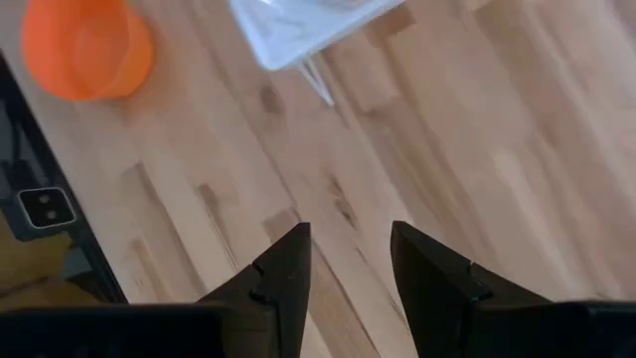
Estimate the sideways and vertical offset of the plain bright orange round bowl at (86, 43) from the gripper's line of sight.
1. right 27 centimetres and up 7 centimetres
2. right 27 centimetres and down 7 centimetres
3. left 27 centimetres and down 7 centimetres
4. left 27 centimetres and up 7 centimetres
4.

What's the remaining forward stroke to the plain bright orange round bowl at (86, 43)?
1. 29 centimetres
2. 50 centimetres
1.

